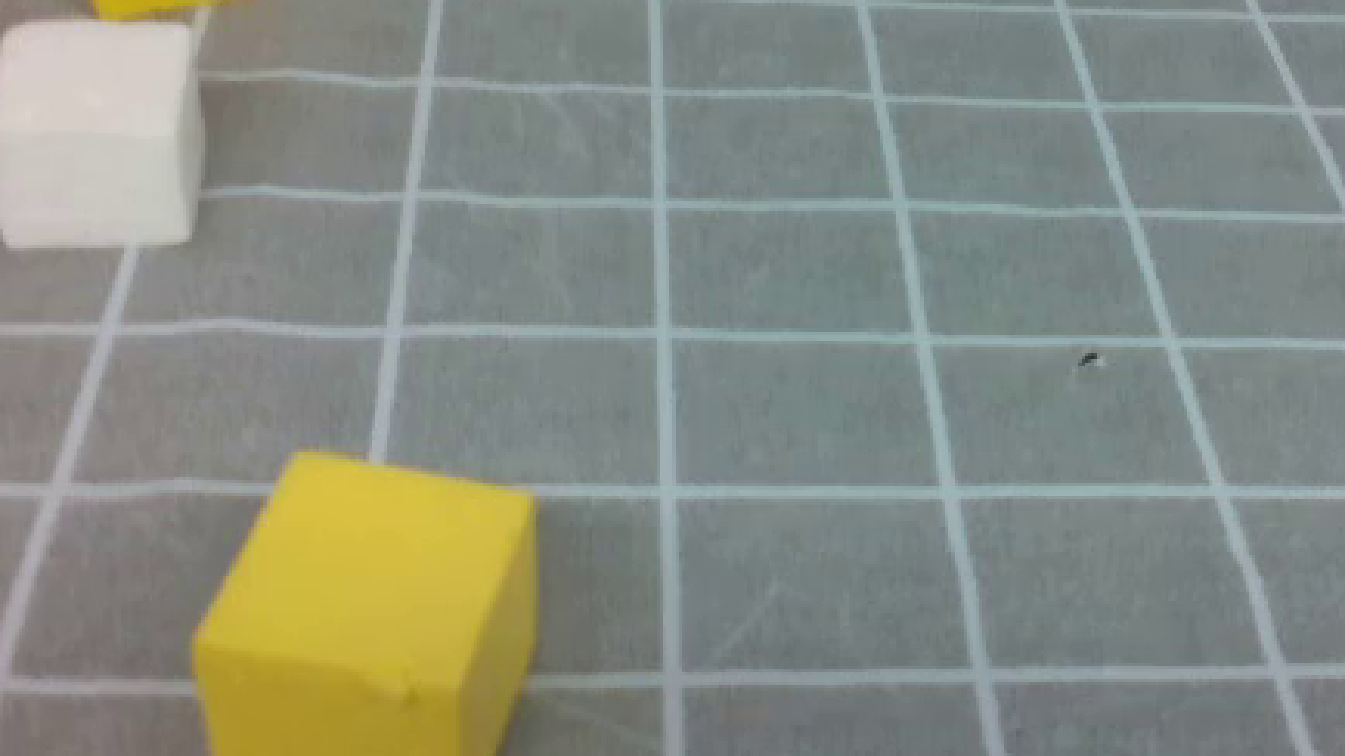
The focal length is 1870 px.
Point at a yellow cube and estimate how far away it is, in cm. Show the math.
Position in the image: (367, 633)
Opposite edges: (213, 609), (522, 673)
Span in the image = √((522 - 213)² + (673 - 609)²) = 316 px
Actual span ≈ 4.4 cm
Distance from the camera = focal length · actual span / span in the image = 1870 · 4.4 / 316 = 26.0 cm
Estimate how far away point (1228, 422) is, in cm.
34.3
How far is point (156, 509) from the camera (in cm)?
29.9
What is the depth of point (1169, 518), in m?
0.323
